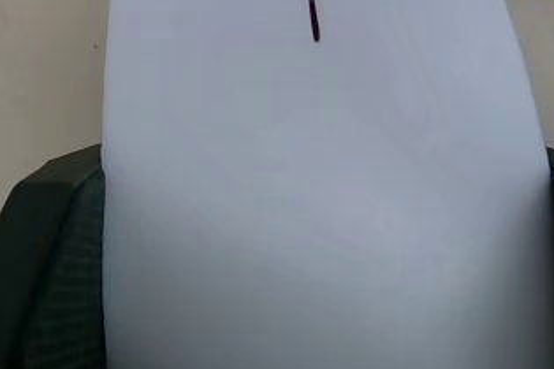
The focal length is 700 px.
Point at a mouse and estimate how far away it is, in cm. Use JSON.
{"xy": [333, 296], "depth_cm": 7.2}
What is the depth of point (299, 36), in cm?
8.9
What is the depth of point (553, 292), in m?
0.079
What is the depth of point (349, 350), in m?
0.071
